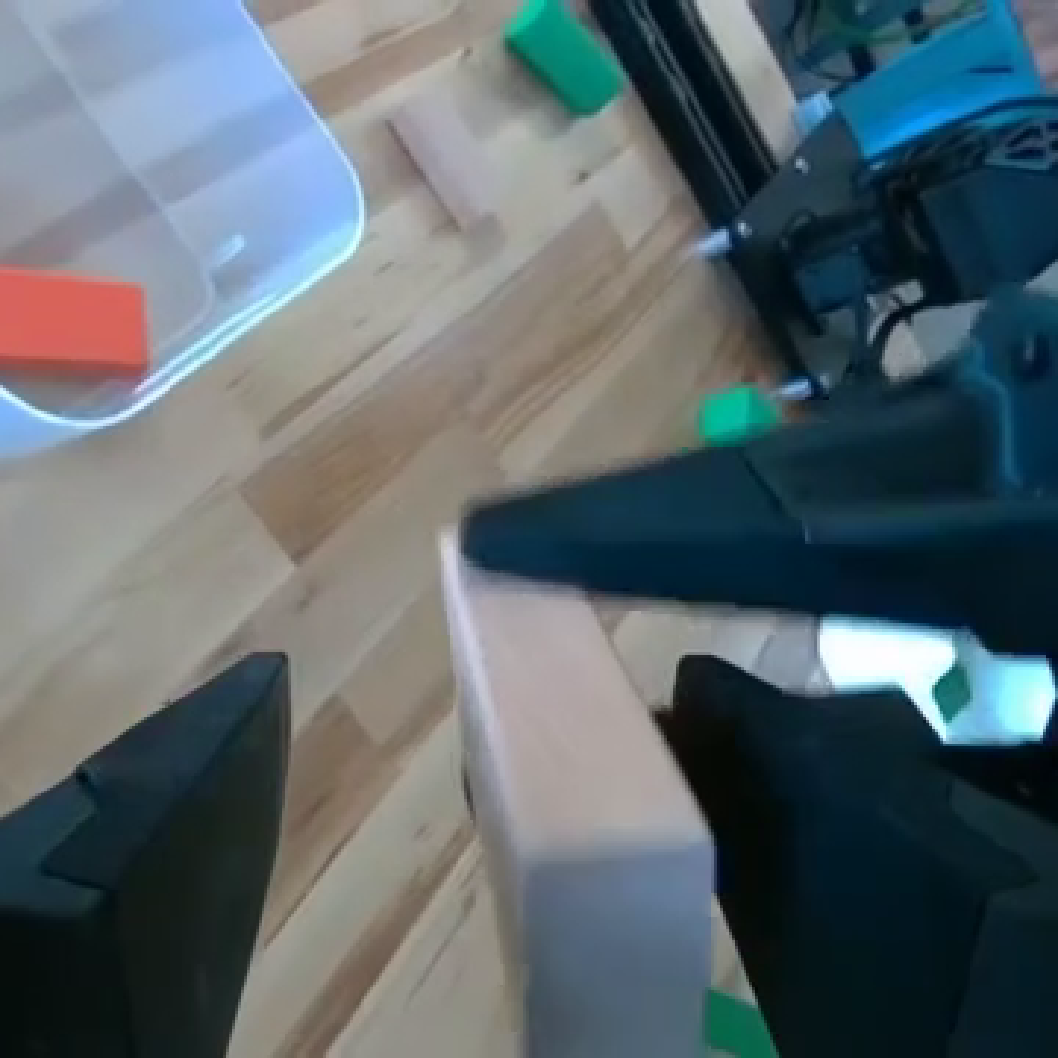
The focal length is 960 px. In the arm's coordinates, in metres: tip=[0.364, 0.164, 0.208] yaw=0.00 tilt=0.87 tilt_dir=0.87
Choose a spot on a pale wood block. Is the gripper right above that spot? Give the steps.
Pale wood block: pixel (427, 121)
Where the gripper would land: (500, 704)
Error right in the picture ≈ 0.154 m, after correcting for the viewing angle (in raw pixels, the point is left of the landing spot)
Error up in the picture ≈ 0.294 m
Picture right, in the arm's axes = (cos(yaw), sin(yaw)) = (cos(0.00), sin(0.00)) = (1.000, 0.000)
Picture up, in the arm's axes = (-sin(yaw), cos(yaw)) = (0.000, 1.000)
Move = error right * picture right + error up * picture up = 0.154 * (1.000, 0.000) + 0.294 * (0.000, 1.000) = (0.154, 0.294) m
Target = tip + move = (0.364, 0.164) + (0.154, 0.294) = (0.518, 0.458) m
Distance to move = sqrt(0.154^2 + 0.294^2) = 0.332 m
Lined up (within 0.02 m)? 0.332 >= 0.02, so no
